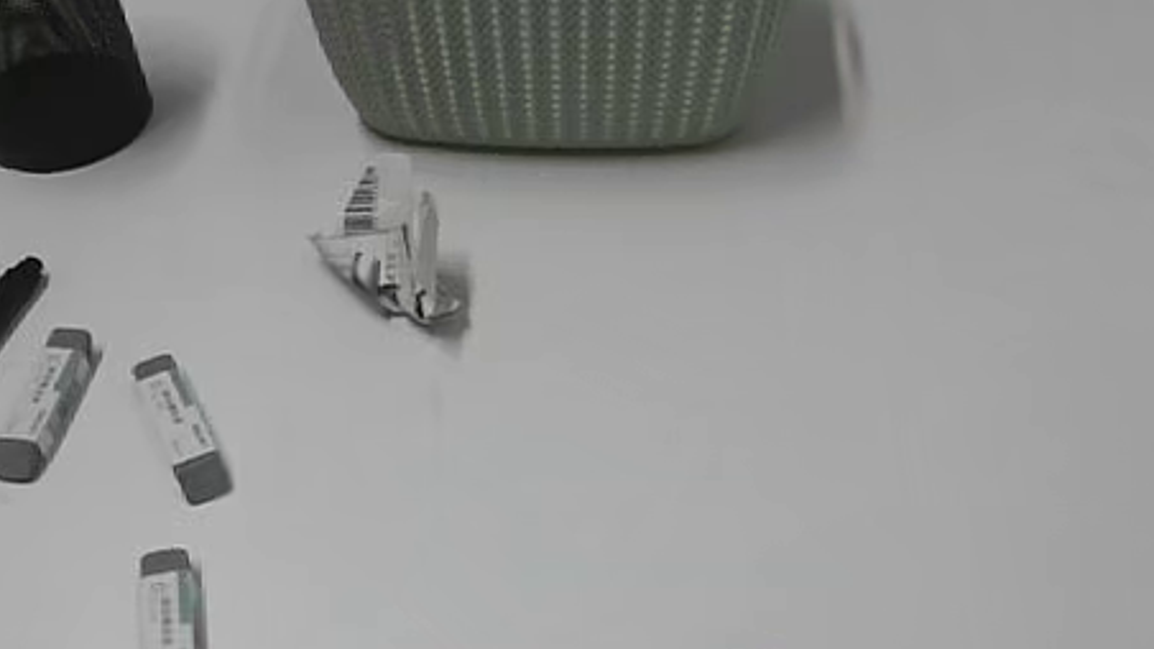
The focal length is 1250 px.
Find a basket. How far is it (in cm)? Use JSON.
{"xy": [545, 42], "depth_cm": 45.8}
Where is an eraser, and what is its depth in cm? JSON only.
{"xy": [169, 399], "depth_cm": 42.3}
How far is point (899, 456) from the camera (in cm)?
40.9
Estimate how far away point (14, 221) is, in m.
0.494
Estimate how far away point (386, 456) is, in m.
0.417
